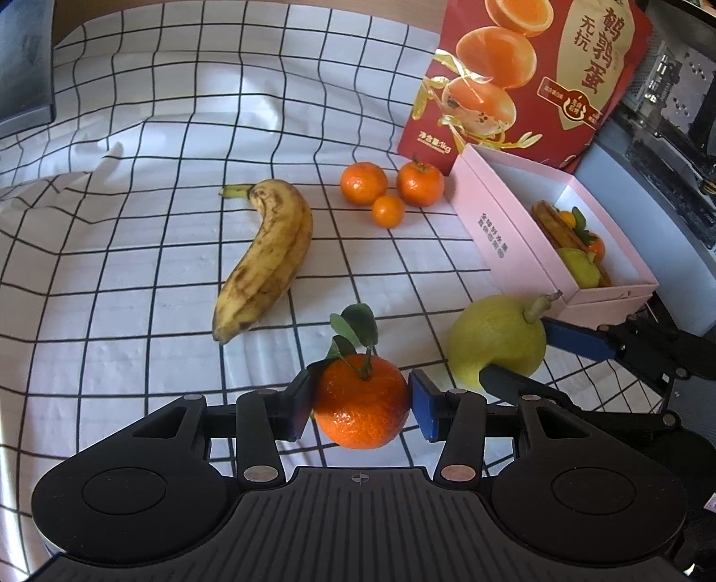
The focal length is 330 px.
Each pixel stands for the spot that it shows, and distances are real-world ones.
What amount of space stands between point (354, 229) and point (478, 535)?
257mm

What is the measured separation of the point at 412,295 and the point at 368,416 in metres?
0.137

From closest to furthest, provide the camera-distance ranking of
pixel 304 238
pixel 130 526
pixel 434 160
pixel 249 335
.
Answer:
pixel 130 526
pixel 249 335
pixel 304 238
pixel 434 160

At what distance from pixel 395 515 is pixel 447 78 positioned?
15.06 inches

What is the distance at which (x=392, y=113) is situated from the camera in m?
0.373

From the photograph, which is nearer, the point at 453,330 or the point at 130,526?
the point at 130,526

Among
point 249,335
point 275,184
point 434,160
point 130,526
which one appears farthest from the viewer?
point 434,160

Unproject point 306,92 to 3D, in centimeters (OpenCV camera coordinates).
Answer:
(-5.4, -21.4, 30.2)

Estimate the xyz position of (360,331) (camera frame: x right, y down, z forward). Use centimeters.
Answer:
(0.1, 1.5, 14.6)

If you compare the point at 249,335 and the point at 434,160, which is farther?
the point at 434,160

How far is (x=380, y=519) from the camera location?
0.161 ft

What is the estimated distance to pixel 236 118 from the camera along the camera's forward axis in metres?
0.278

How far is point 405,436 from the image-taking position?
18.1 centimetres

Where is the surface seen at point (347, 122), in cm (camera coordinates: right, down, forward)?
(-1.2, -19.2, 33.7)

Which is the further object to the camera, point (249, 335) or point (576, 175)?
point (576, 175)

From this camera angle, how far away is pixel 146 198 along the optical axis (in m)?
0.247

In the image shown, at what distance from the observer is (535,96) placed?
285mm

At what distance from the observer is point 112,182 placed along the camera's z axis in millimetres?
238

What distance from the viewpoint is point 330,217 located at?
0.928 ft

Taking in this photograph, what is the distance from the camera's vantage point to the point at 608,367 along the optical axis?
0.841 ft

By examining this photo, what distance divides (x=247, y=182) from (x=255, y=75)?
0.114 m

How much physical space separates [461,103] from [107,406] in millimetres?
409

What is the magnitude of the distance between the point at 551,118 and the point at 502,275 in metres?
0.212
